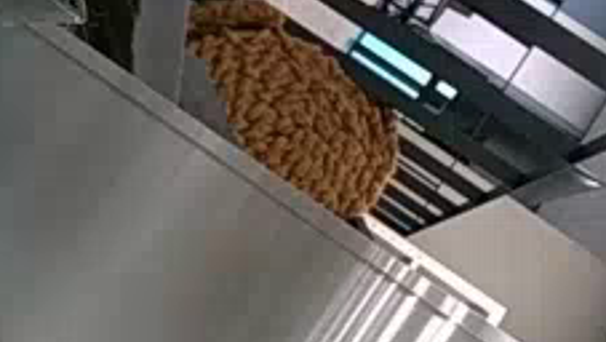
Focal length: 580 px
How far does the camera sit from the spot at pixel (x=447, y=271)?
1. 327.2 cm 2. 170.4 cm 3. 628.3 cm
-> 1. 327.2 cm
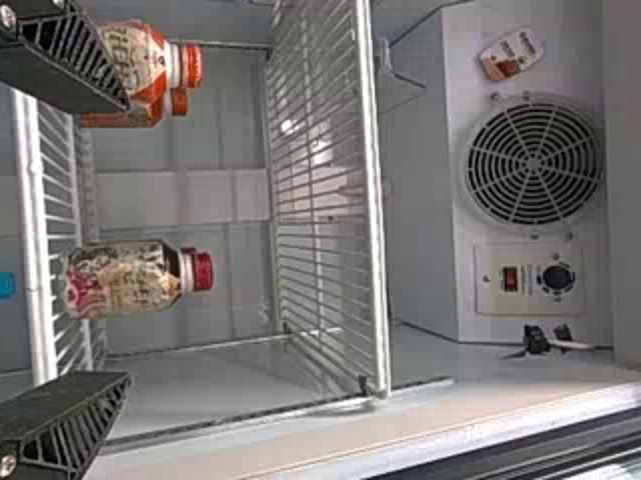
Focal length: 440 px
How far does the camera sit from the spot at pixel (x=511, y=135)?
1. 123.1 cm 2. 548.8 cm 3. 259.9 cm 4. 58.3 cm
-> 4. 58.3 cm
